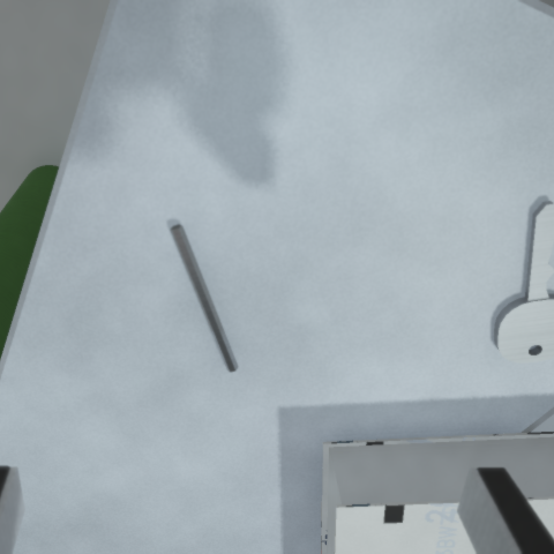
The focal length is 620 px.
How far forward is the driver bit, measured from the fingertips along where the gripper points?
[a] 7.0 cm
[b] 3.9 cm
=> a
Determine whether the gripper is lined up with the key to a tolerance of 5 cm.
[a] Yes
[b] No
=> b
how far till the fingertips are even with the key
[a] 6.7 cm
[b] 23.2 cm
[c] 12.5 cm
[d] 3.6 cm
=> a
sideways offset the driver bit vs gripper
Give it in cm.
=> 0.6 cm to the left
